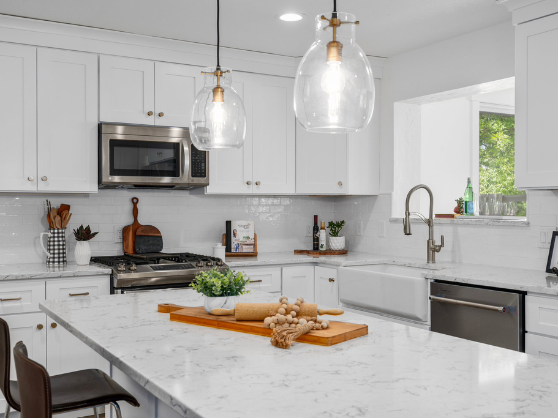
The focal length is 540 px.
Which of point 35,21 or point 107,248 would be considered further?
point 107,248

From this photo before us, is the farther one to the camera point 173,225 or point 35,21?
point 173,225

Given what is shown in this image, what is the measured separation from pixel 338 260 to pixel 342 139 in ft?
3.39

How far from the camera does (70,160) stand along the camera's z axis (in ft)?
11.8

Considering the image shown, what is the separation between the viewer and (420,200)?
14.7 feet

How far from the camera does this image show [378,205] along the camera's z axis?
4.60 meters

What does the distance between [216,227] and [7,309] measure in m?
1.77

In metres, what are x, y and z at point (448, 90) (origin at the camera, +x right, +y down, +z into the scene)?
(1.24, -0.87, 3.94)

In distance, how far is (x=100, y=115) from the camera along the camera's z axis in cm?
368

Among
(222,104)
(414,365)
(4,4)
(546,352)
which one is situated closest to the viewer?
(414,365)

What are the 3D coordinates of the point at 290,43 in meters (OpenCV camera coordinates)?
(0.09, -1.23, 3.98)

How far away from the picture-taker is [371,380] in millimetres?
1296

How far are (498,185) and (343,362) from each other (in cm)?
336

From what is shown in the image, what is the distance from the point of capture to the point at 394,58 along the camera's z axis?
4.42m

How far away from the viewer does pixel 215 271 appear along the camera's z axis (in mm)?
1980

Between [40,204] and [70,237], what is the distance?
1.03 ft

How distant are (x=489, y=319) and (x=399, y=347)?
153 cm

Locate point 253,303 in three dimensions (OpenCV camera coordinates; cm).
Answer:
(-9, 35, 202)

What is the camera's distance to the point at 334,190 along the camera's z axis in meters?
4.42

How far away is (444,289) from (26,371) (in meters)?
2.43

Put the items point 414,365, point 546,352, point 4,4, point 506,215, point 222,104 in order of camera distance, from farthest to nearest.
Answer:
point 506,215 → point 4,4 → point 546,352 → point 222,104 → point 414,365

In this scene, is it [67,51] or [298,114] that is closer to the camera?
[298,114]

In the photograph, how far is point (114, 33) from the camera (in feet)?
12.1
